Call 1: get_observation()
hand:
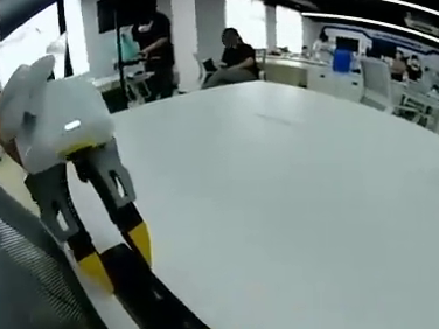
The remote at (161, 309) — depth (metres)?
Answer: 0.170 metres
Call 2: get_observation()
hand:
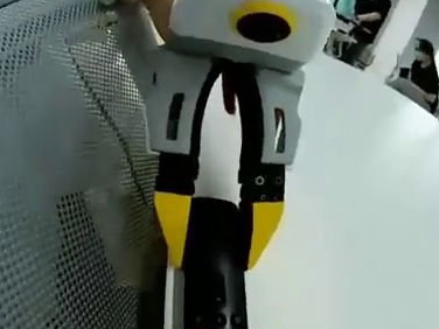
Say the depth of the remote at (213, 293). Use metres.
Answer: 0.122 metres
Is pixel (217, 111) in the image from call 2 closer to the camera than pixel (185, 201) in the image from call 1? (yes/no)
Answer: yes
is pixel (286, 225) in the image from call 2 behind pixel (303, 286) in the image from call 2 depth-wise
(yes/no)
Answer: yes
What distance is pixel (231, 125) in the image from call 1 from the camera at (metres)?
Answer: 0.611 metres
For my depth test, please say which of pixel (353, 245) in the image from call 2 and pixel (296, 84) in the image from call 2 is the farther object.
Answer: pixel (353, 245) in the image from call 2
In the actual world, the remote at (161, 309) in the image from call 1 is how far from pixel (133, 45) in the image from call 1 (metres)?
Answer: 2.104 metres
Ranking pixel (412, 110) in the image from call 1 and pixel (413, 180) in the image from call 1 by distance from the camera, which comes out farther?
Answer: pixel (412, 110) in the image from call 1
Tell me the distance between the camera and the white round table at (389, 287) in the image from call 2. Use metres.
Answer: 0.167 metres
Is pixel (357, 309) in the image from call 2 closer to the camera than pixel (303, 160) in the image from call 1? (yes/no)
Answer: yes
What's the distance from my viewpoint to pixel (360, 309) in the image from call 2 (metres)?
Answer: 0.149 metres
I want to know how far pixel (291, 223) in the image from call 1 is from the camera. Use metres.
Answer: 0.284 metres
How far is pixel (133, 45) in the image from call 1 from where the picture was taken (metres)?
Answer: 1.810 metres
